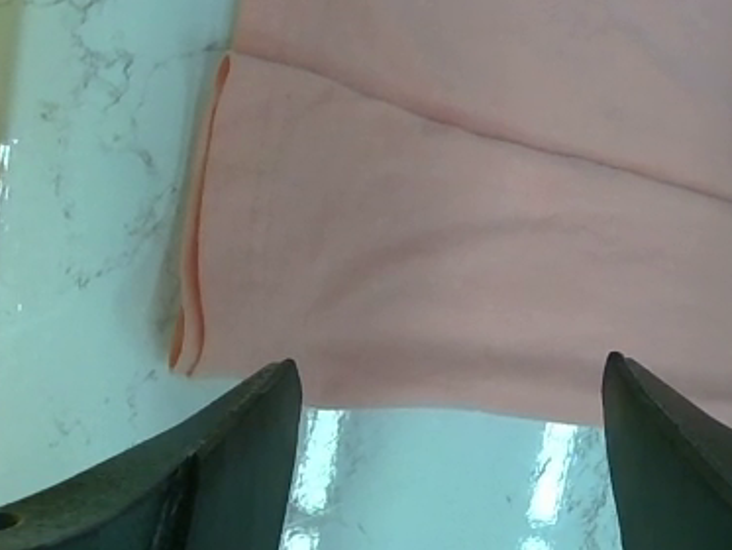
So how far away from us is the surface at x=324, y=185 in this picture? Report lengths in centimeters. 30.6
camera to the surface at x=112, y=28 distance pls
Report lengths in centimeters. 27.6
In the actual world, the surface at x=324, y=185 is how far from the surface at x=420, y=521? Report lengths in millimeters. 153
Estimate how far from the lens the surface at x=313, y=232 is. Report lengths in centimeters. 30.7
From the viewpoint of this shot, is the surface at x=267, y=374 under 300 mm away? Yes
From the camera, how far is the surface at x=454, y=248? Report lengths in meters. 0.327
